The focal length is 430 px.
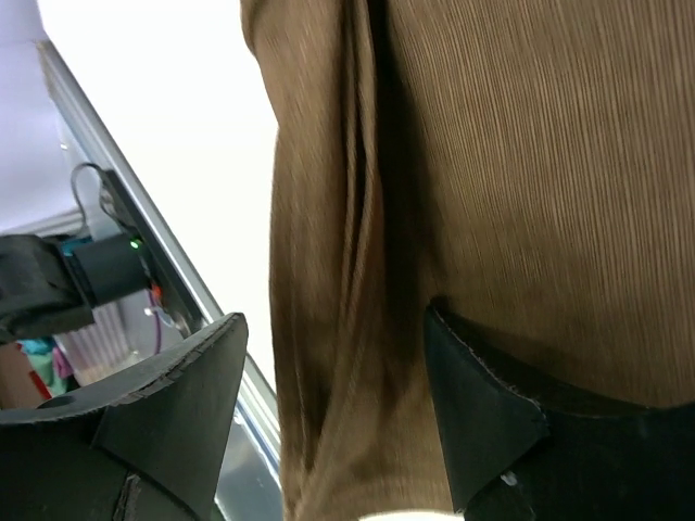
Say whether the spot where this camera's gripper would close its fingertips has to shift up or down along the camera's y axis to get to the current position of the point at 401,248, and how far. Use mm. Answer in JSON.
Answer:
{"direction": "up", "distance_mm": 24}

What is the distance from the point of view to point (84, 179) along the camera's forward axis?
54.5 cm

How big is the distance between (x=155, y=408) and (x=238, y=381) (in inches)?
2.29

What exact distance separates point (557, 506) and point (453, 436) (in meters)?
0.051

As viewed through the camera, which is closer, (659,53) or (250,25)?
(659,53)

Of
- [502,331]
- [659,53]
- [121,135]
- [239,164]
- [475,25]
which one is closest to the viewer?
[659,53]

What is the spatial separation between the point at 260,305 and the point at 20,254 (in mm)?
227

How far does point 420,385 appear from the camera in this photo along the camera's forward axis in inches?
5.89

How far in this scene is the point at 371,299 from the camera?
0.430 feet

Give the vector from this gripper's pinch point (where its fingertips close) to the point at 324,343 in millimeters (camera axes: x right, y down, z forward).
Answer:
(-3, 6, -13)

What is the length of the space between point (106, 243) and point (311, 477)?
0.339 m

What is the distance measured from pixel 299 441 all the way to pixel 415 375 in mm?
48

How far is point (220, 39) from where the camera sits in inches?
7.48

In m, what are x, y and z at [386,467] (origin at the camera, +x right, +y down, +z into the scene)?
(0.014, 0.078, 0.164)

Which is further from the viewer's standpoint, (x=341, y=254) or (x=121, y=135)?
(x=121, y=135)

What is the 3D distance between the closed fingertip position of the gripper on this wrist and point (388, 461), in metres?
0.061

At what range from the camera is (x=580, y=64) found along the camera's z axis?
0.278 feet

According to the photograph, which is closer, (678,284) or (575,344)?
(678,284)

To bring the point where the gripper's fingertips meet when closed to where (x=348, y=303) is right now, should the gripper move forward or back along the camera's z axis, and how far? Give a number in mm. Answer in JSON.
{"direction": "back", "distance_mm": 20}

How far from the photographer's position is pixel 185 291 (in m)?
0.388

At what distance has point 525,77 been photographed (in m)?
0.093

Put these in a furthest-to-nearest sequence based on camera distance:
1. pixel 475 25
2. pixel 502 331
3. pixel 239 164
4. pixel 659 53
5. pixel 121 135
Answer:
1. pixel 121 135
2. pixel 239 164
3. pixel 502 331
4. pixel 475 25
5. pixel 659 53

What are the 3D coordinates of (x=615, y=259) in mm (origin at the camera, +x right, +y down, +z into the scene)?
(58, -1, 93)

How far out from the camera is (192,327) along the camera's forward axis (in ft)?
1.284

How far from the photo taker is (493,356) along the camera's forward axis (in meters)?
0.098

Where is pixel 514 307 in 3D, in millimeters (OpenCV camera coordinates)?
(45, 12, 117)

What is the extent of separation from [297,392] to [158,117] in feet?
0.756
